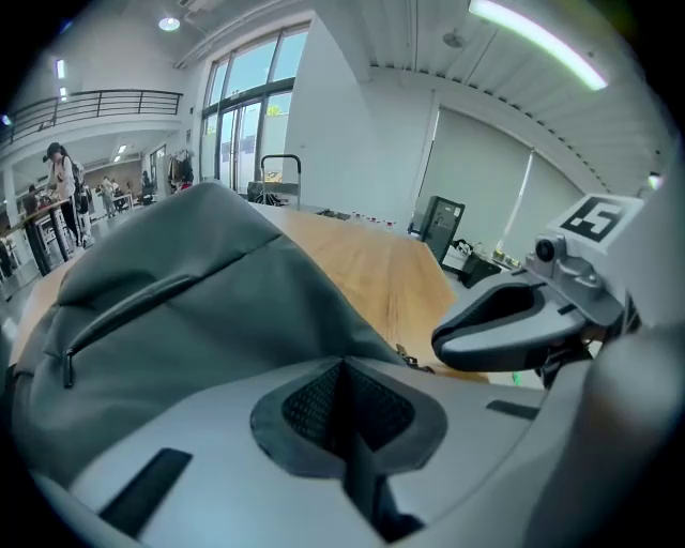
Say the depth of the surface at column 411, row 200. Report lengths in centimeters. 229.9
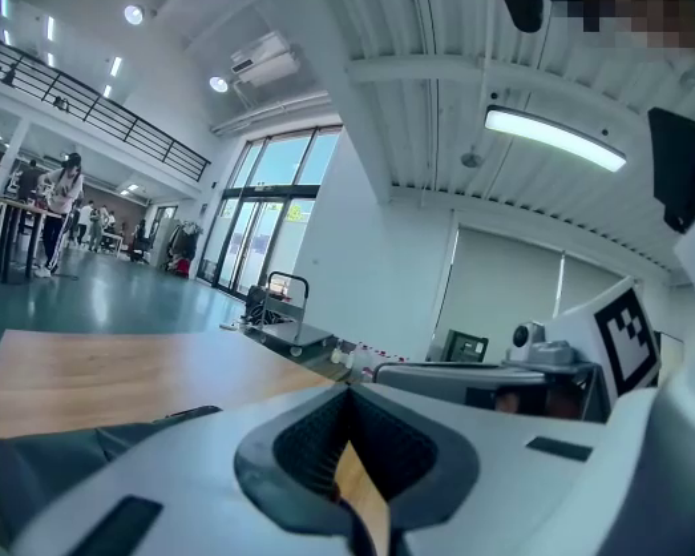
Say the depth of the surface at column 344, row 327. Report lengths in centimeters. 295.7
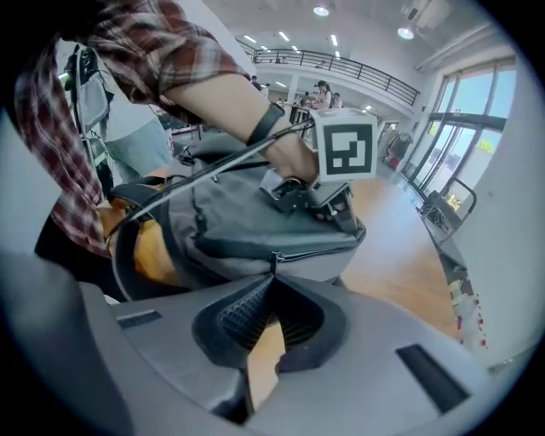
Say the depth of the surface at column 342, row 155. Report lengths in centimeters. 13.2
